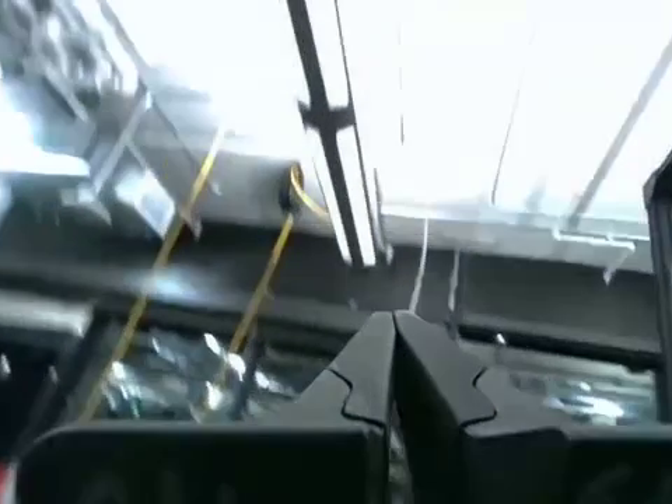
| point <490, 269> camera depth | 2.9 metres. |
| point <389, 35> depth | 1.7 metres. |
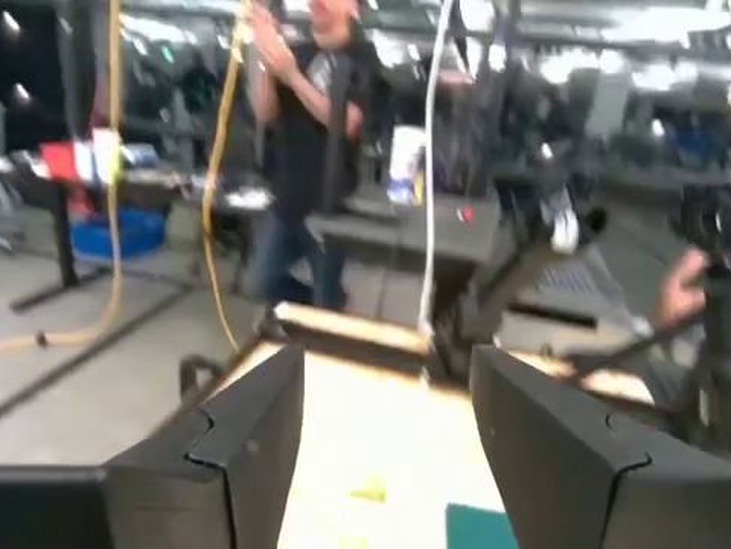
| point <369, 525> camera depth | 0.6 metres. |
| point <337, 362> depth | 0.9 metres. |
